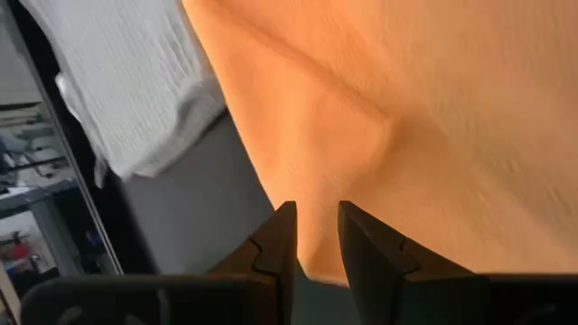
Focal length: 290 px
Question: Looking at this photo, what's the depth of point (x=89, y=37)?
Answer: 21.8 cm

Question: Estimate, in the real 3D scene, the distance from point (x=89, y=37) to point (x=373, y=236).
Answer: 25.3 cm

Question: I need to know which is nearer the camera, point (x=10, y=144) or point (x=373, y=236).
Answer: Point (x=373, y=236)

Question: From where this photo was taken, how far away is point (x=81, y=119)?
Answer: 27.7 cm

